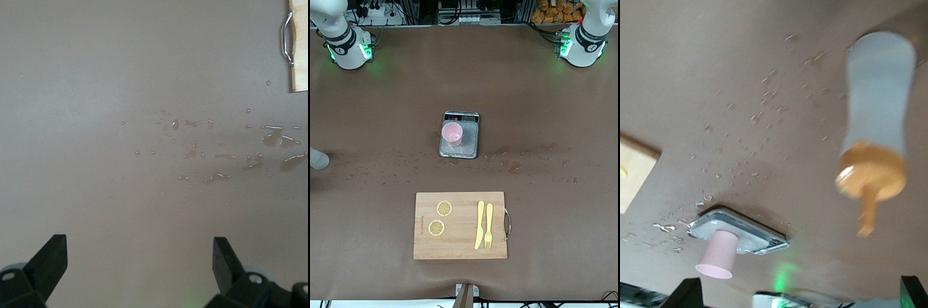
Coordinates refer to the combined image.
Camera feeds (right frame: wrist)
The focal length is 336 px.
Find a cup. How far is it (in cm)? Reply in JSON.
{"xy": [719, 254], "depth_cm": 68.8}
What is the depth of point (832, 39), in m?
0.348
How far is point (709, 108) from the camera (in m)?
0.467
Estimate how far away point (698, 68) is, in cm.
41.0
